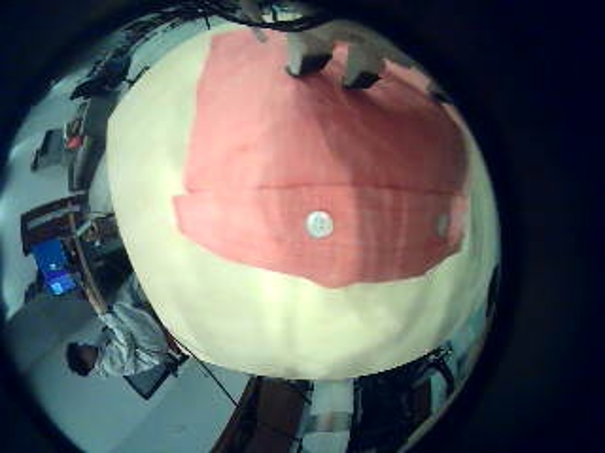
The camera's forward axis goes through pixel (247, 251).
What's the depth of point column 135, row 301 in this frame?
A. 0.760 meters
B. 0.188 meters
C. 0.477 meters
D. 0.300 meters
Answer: A. 0.760 meters
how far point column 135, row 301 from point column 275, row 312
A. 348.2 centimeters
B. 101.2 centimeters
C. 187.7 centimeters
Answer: B. 101.2 centimeters
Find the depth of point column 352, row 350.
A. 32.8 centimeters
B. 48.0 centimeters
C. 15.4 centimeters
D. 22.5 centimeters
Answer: C. 15.4 centimeters
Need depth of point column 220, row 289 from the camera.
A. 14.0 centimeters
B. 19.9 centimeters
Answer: B. 19.9 centimeters
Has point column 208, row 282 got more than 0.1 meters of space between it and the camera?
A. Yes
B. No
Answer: A. Yes
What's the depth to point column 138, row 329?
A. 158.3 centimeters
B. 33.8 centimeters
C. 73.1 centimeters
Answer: C. 73.1 centimeters
